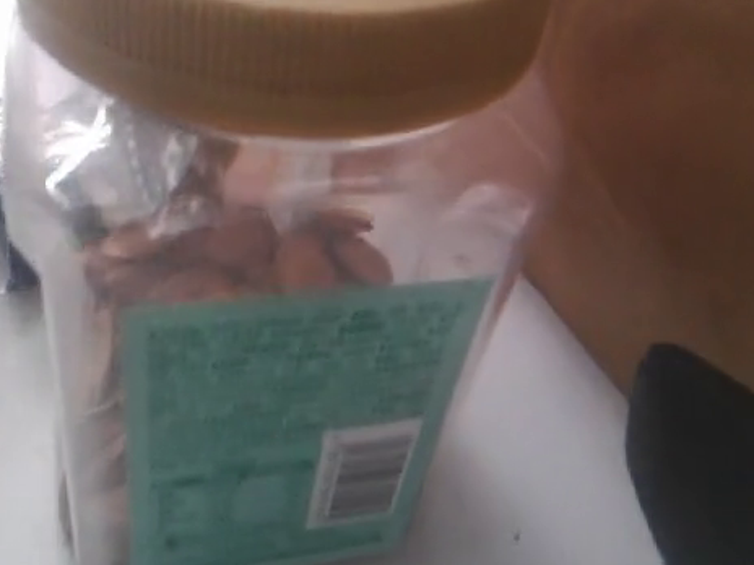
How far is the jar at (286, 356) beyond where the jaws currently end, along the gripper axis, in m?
Estimated 0.012 m.
